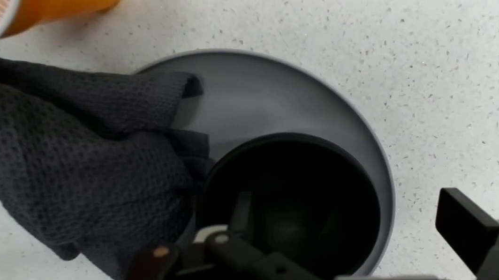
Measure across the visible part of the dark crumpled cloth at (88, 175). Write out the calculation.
Physical span ~ 12.8 cm
Opposite edges: (81, 253), (98, 72)
Span in pixels = sqrt((98 - 81)**2 + (253 - 72)**2) = 182 px
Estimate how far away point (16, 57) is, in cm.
26.1
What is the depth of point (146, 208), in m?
0.223
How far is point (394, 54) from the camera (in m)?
0.242
